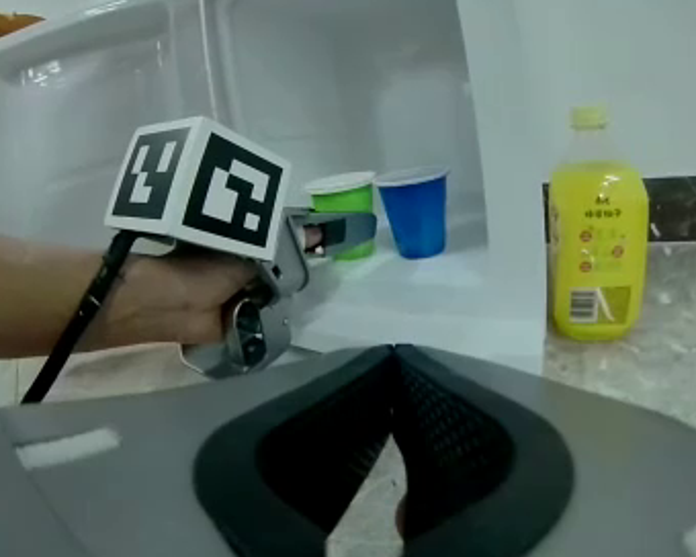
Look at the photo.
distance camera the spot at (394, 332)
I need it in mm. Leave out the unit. 233
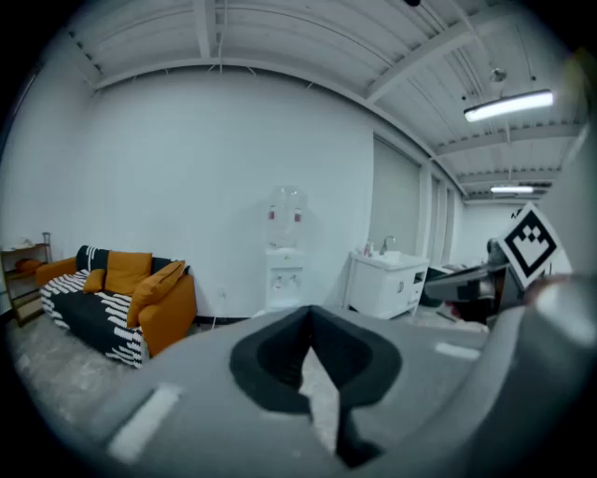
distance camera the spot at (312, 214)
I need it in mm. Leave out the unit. 1423
